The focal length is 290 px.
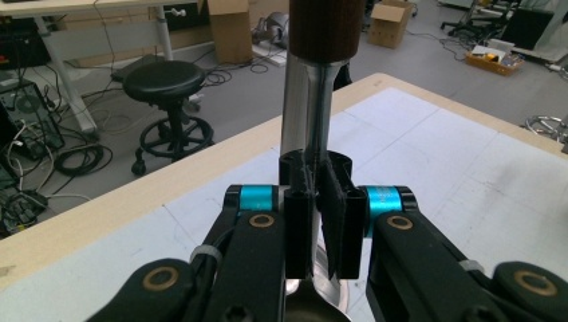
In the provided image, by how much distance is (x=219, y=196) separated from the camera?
0.41 m

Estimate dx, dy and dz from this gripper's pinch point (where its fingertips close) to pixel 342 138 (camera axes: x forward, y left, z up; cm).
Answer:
(43.3, -10.1, 4.7)

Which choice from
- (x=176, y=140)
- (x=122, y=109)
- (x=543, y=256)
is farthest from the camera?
(x=122, y=109)

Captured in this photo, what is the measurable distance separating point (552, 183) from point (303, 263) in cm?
61.4

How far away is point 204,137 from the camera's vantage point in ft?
4.77

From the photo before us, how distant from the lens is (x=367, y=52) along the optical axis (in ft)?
9.96

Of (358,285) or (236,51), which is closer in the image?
(358,285)

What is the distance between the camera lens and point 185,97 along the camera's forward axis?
113.0 centimetres

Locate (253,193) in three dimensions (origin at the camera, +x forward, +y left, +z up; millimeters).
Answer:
(87, 9, -10)

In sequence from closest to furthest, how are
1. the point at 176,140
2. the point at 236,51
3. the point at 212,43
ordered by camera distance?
the point at 176,140 < the point at 236,51 < the point at 212,43

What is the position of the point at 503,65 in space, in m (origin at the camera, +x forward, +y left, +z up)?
(2.821, -2.162, 0.933)

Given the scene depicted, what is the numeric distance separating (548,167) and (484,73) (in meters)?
2.89

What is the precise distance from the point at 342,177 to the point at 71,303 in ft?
1.07

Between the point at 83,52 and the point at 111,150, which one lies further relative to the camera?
the point at 83,52

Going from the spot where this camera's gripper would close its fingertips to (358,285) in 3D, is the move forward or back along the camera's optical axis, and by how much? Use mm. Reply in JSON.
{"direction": "forward", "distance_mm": 209}

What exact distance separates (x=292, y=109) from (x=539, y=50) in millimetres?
4317

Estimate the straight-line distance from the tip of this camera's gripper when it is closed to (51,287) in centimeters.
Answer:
33.0

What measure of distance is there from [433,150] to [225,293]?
56.9 cm

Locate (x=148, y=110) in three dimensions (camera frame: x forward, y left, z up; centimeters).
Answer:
(180.7, 84.2, 30.9)

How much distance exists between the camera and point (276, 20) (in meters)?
2.61

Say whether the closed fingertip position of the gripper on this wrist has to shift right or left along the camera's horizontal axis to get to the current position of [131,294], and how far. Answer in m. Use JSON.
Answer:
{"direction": "left", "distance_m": 0.038}

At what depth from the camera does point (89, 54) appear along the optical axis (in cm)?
164.0

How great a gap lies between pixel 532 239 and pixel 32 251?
0.63 m

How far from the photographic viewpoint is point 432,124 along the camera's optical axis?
2.009 feet

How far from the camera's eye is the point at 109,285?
299 mm

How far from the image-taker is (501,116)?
7.062ft
